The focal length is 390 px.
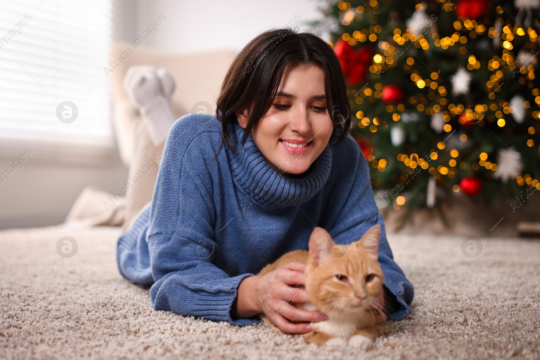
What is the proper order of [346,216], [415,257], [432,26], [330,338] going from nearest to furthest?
[330,338], [346,216], [415,257], [432,26]

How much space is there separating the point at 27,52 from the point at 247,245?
2690 millimetres

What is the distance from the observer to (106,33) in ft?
11.2

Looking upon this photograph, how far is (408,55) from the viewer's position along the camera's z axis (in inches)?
90.8

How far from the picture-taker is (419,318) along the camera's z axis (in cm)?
91

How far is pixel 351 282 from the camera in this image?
0.66 metres

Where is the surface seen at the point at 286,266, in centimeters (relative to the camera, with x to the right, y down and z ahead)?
(3, 17, 76)

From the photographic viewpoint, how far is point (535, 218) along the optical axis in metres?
2.54

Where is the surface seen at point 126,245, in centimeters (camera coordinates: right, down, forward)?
(-49, 22, 133)

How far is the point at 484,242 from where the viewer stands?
2230mm

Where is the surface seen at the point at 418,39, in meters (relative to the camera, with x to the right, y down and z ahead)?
(0.85, -0.80, 2.24)

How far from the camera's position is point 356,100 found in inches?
97.0

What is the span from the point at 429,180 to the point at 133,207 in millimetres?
1663

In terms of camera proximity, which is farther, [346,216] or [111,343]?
[346,216]

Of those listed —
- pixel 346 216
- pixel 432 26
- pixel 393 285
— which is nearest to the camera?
pixel 393 285

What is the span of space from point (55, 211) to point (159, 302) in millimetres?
2501

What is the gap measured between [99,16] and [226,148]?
2957mm

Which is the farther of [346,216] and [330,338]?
[346,216]

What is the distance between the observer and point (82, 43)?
3.21 m

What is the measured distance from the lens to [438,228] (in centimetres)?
255

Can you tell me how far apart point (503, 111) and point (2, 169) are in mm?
3111

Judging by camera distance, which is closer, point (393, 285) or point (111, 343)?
point (111, 343)

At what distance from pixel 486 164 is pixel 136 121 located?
1.99 metres
